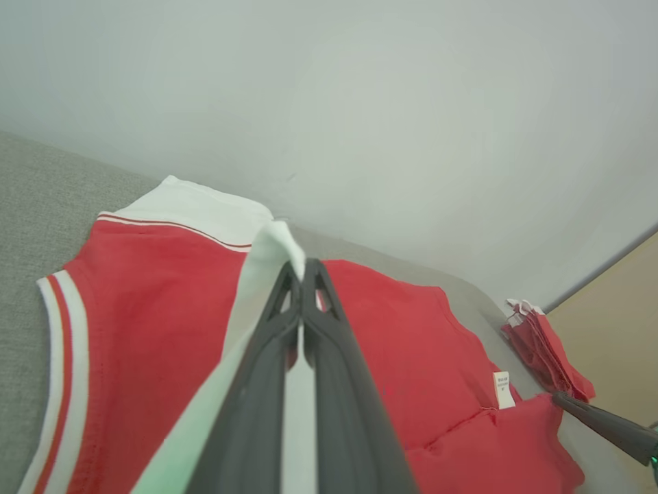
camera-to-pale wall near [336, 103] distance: 0.486 m
